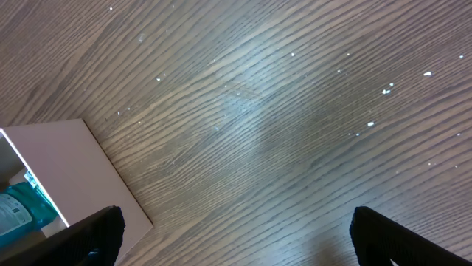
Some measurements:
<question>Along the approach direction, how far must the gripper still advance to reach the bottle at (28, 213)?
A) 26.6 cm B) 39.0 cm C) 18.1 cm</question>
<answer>C) 18.1 cm</answer>
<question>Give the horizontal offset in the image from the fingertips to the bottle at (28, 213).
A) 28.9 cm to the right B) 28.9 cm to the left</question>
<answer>B) 28.9 cm to the left</answer>
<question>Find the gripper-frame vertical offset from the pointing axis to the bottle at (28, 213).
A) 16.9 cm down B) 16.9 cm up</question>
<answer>A) 16.9 cm down</answer>
